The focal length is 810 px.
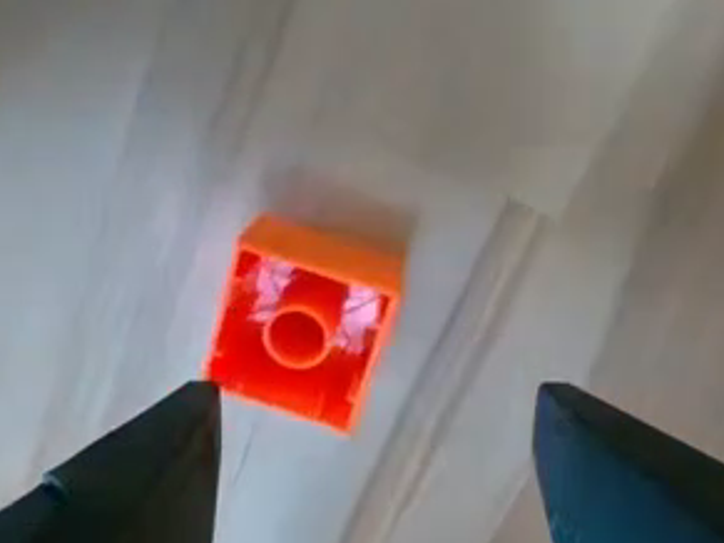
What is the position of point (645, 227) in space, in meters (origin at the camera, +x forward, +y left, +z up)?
(0.161, -0.055, 0.008)

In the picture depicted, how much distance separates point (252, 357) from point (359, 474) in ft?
0.153

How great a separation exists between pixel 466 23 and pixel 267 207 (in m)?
0.053

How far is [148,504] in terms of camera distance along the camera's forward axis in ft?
0.234

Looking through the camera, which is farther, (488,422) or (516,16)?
(488,422)

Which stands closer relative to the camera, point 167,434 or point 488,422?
point 167,434

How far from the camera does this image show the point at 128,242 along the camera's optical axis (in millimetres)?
173

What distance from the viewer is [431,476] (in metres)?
0.184

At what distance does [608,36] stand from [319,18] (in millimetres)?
53

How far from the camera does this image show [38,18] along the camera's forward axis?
16.0cm

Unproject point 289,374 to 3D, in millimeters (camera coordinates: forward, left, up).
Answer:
(158, 14, -20)

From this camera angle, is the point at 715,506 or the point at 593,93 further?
the point at 593,93

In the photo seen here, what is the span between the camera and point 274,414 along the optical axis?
184mm

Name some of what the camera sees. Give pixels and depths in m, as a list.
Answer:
- red block (304, 327): 0.156 m

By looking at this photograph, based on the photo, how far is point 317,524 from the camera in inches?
7.56

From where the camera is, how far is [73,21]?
0.521ft

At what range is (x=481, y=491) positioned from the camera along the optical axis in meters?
0.184
